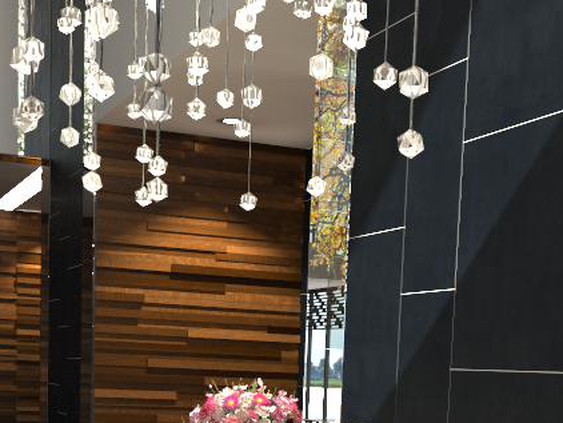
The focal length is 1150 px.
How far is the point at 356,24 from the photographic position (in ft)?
6.68

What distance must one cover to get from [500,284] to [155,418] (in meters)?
4.41

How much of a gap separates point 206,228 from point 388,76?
5.34 metres

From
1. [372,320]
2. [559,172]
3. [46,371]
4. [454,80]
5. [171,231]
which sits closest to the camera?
[559,172]

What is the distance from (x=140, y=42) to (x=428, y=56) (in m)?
3.06

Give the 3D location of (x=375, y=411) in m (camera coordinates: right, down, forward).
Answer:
(0.27, 0.56, 3.29)

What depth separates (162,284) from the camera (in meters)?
6.96

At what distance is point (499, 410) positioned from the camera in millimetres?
2684

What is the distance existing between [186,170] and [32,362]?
14.6ft

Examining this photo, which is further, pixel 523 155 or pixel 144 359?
pixel 144 359

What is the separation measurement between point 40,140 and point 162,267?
5.60 ft

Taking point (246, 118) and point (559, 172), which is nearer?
point (559, 172)

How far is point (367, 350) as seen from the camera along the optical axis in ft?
11.1

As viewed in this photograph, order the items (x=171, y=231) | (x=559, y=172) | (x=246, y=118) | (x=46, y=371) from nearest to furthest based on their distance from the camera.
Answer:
(x=559, y=172)
(x=246, y=118)
(x=171, y=231)
(x=46, y=371)

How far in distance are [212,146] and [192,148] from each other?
0.13 metres

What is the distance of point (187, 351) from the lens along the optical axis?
6.96 meters

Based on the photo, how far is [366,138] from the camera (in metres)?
3.53

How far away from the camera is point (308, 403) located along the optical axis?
3.75m

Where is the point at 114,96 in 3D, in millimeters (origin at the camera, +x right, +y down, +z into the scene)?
(-882, -573, 6537)

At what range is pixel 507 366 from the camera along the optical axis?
2.68 metres

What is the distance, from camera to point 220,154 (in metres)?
7.18

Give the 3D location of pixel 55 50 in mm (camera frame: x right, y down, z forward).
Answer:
(-1469, -997, 8153)

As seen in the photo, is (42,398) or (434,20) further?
(42,398)
